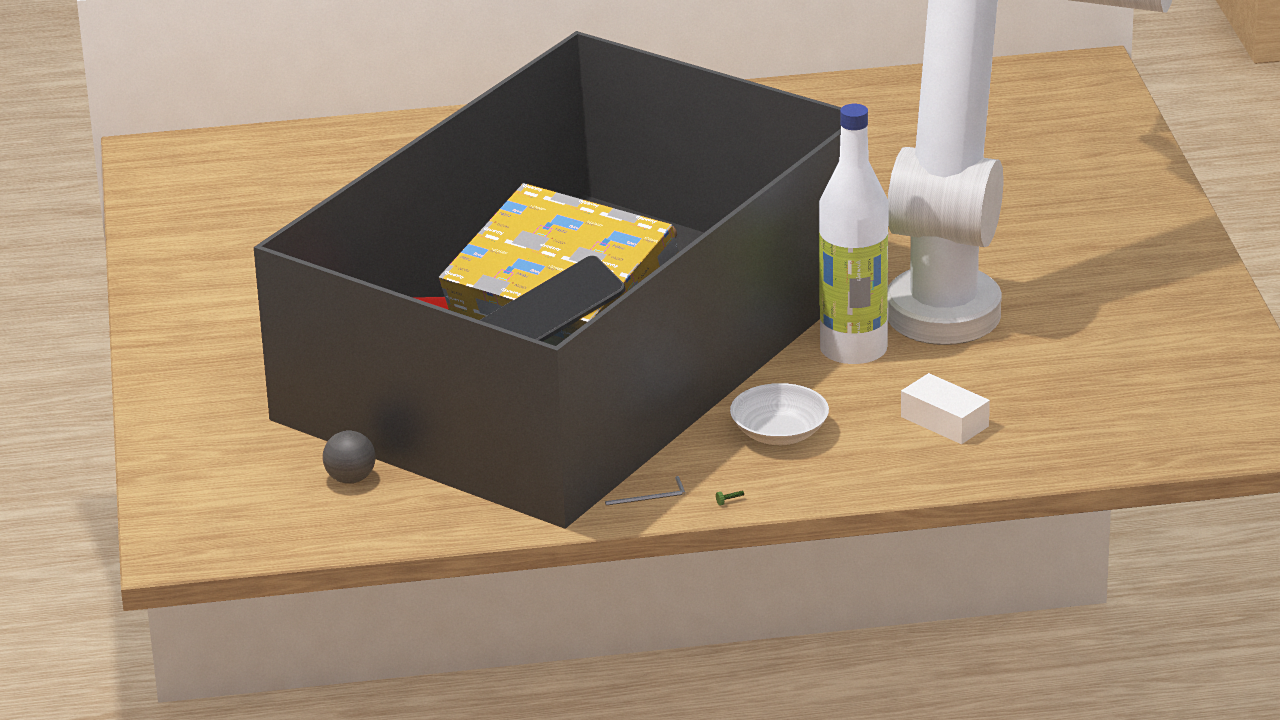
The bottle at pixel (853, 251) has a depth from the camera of 4.2m.
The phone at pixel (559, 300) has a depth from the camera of 4.1m.
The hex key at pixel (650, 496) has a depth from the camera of 4.1m.
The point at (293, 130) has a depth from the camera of 4.8m.
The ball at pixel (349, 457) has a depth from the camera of 4.1m.
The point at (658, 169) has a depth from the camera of 4.5m.
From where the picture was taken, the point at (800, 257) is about 4.3m away.
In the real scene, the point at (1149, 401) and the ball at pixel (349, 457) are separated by 0.9m, point to point.
